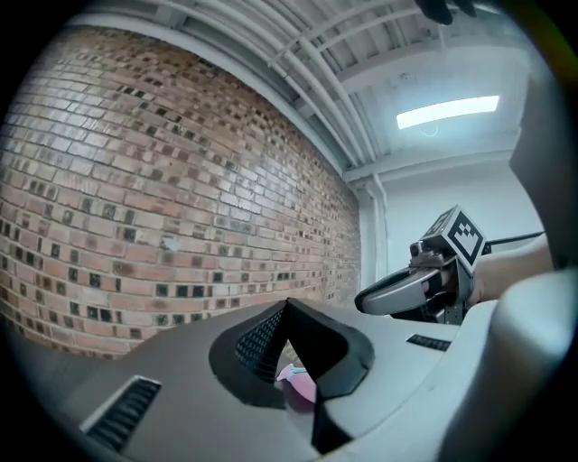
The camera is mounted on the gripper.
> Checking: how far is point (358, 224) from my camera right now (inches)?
Looks like 92 inches.
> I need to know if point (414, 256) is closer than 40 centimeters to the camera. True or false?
true
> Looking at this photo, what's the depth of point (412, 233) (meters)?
Approximately 1.70 meters.
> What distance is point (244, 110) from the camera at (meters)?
That's 0.72 meters.
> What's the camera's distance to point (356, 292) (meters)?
Roughly 1.94 meters from the viewpoint.
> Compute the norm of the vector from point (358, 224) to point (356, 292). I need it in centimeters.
Just about 120 centimeters.
